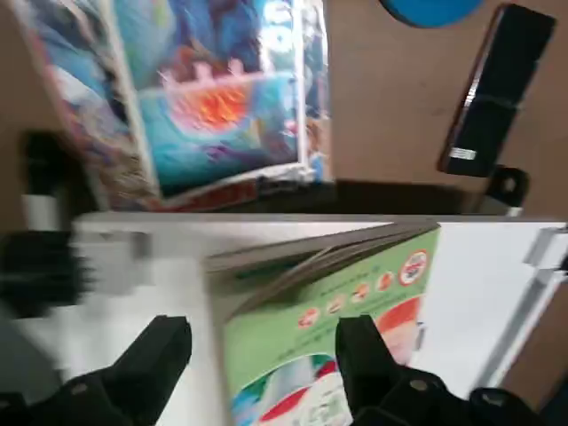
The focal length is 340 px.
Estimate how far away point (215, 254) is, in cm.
20.1
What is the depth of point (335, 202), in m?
0.357
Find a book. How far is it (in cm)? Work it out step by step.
Position in the image: (192, 106)
Opposite edges: (56, 105), (327, 105)
Span in the image = 327 - 56 = 271 px
Physical span ≈ 21.5 cm
Depth = focal length · physical span / span in the image = 340 · 21.5 / 271 = 27.0 cm
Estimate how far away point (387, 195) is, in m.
0.382
